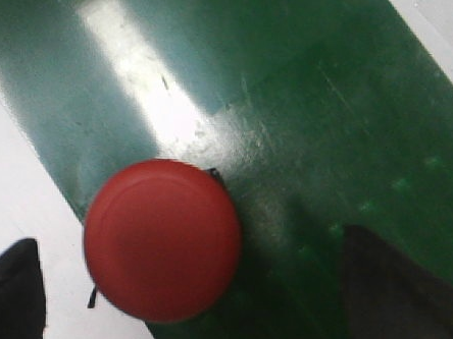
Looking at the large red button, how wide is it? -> 0.039 m
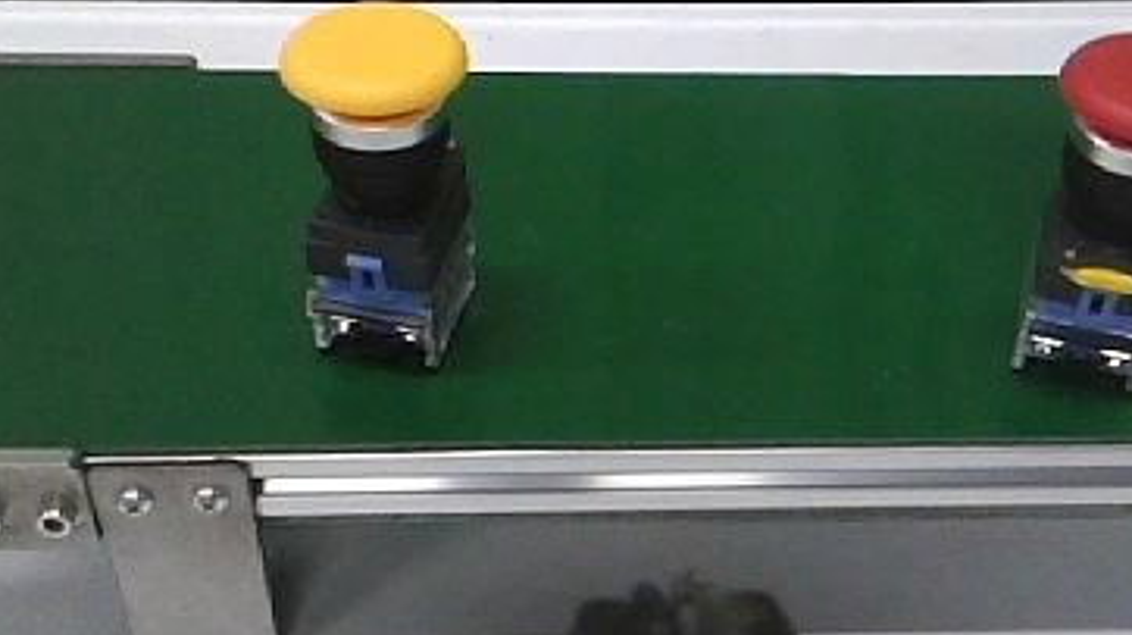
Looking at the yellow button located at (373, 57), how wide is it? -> 0.036 m
